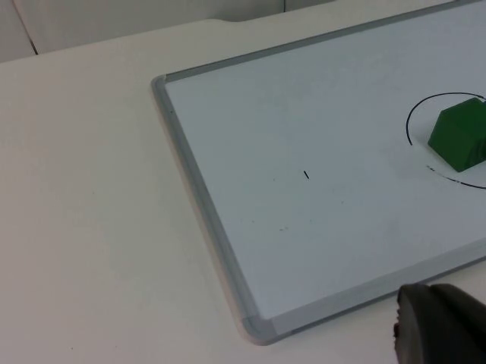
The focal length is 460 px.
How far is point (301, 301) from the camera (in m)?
0.41
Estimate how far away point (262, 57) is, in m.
0.65
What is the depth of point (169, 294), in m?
0.42
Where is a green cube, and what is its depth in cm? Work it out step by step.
Pixel: (459, 136)
Edge pixels: (456, 105), (456, 171)
Size in pixels = 171 - 105 = 66 px
Physical size: about 6.9 cm
Depth = focal length * physical size / size in pixels = 460 * 6.9 / 66 = 48.1 cm
